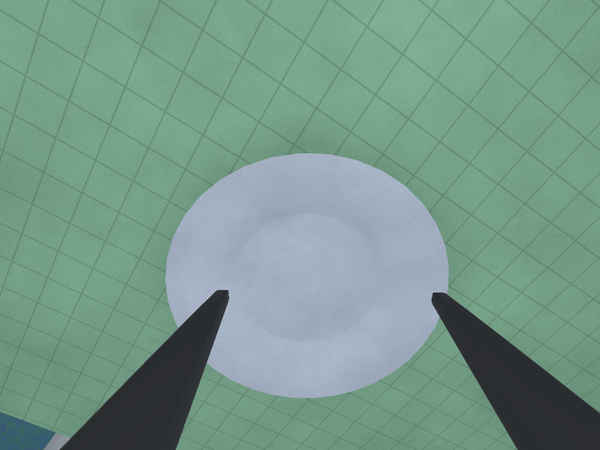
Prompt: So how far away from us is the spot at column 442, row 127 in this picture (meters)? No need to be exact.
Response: Estimated at 0.15 m.

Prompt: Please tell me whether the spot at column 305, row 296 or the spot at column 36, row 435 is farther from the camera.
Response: The spot at column 36, row 435 sits farther back.

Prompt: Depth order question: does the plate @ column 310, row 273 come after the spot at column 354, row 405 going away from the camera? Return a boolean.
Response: False

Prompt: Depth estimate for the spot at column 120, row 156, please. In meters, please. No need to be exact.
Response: Somewhere near 0.15 m.

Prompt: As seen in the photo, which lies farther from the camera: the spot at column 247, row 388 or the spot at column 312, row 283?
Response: The spot at column 247, row 388 lies farther out.

